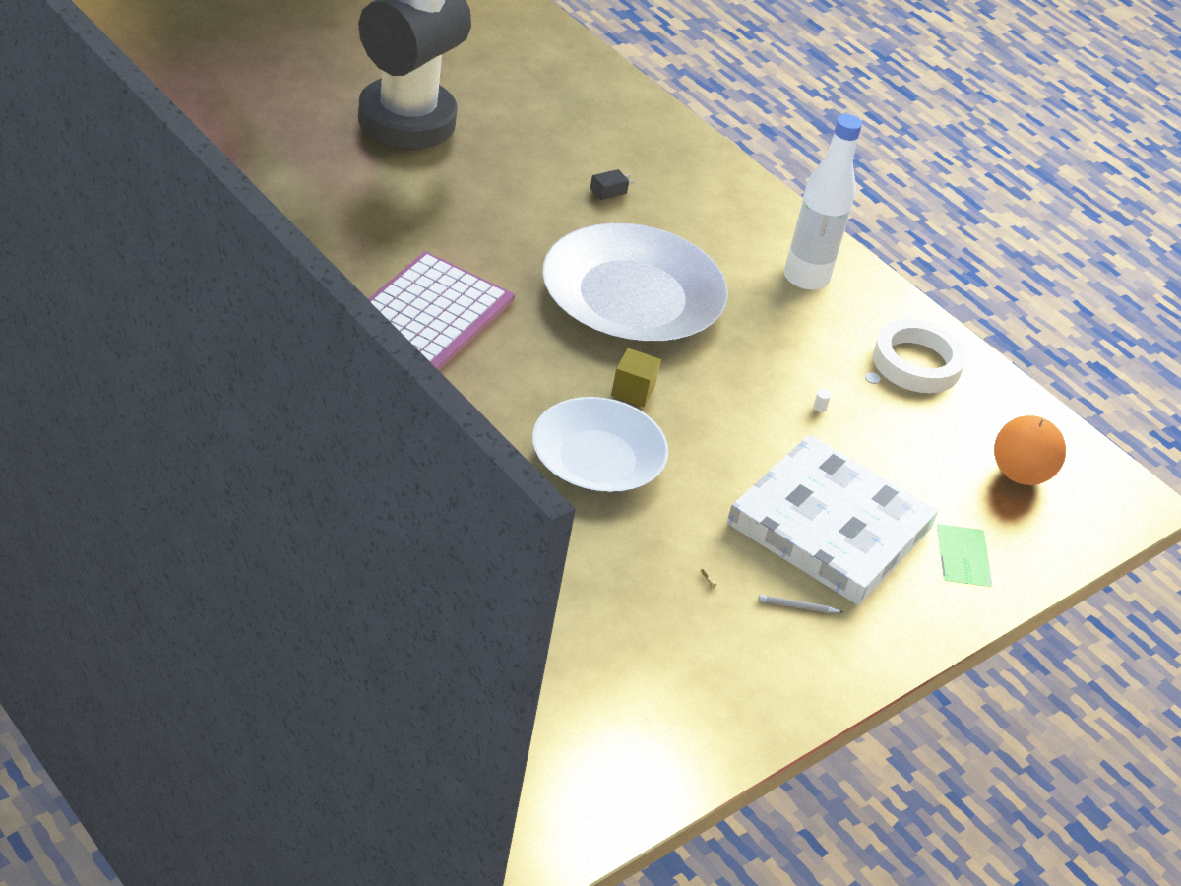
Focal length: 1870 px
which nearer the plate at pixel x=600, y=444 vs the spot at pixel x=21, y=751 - The plate at pixel x=600, y=444.
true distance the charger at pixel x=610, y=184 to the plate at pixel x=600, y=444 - 1.6 ft.
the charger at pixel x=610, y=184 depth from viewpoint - 7.9 ft.
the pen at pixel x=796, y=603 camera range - 6.4 ft.
